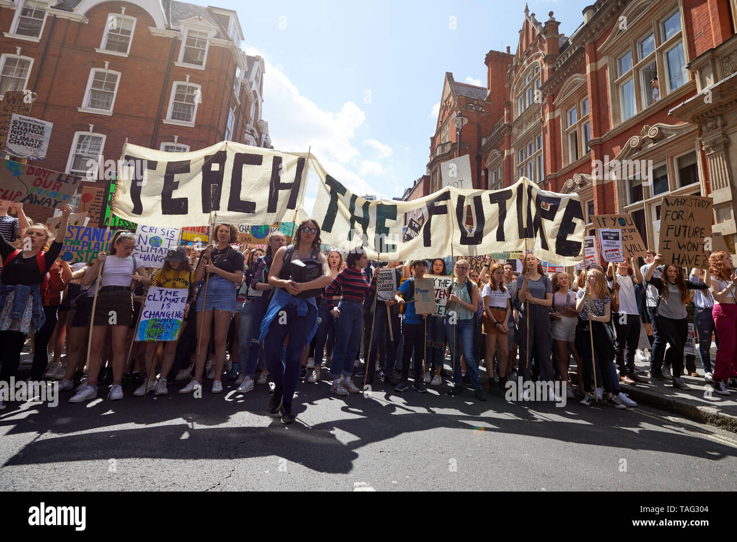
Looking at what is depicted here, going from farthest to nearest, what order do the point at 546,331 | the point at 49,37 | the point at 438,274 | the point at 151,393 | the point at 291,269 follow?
the point at 49,37 > the point at 438,274 > the point at 546,331 > the point at 151,393 > the point at 291,269

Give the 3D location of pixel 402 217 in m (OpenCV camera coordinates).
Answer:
(0.61, -0.94, 5.98)

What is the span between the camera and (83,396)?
4.05m

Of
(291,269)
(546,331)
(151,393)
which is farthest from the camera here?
(546,331)

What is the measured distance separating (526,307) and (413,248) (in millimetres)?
2075

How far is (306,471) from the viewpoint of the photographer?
2.60m

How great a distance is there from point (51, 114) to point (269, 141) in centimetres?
1831

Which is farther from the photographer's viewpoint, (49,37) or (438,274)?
(49,37)

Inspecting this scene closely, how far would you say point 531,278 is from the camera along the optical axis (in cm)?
570

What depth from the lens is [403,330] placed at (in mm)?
6008

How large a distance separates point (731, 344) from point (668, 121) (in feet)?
31.0

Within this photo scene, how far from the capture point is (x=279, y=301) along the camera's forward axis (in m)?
3.70

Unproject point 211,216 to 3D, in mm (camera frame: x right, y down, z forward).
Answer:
(-2304, -801, 4961)

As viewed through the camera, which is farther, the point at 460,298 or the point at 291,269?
the point at 460,298

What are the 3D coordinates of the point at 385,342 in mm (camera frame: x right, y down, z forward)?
(311, 1324, 6305)

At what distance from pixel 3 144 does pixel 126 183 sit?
4335mm

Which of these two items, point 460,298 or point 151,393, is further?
point 460,298

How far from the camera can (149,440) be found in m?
3.03

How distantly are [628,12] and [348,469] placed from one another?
18511 millimetres

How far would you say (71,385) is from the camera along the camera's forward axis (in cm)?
456

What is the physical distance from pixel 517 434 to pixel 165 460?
343cm

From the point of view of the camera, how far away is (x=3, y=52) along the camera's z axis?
18500 millimetres

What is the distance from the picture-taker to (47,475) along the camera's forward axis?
2352 millimetres
